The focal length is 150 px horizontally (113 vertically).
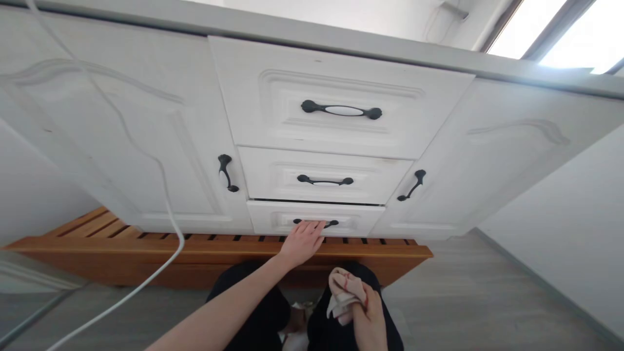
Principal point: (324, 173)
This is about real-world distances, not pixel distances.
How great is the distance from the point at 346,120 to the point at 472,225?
0.772 metres

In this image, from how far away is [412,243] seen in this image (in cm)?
64.3

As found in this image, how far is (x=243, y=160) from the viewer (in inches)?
13.22

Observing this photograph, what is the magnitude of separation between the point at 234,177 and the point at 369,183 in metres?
0.343

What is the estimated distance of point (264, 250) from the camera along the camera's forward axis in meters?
0.528

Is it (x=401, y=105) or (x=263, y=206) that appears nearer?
(x=401, y=105)

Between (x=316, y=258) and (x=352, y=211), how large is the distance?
34.0 centimetres

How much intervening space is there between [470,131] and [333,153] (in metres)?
0.292

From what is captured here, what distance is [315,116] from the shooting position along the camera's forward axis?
0.860 feet

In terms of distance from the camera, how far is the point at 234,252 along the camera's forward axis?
512 mm

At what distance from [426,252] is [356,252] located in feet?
0.932

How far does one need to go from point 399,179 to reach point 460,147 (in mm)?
162

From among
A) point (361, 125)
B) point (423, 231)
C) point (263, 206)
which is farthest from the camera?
point (423, 231)

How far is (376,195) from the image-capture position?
0.434 metres

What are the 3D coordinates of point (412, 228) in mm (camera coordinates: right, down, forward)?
(338, 282, 582)

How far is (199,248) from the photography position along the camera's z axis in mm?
515

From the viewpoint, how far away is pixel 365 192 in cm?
42.1

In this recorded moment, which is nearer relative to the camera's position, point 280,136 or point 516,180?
point 280,136

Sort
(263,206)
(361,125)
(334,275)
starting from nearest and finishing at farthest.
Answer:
1. (361,125)
2. (334,275)
3. (263,206)

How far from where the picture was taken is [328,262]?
59.9cm

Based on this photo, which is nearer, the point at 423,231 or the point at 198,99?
the point at 198,99

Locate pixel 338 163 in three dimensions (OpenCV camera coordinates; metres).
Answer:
(0.032, -0.028, 0.350)

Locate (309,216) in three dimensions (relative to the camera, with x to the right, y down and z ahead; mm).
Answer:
(-47, 179, 467)
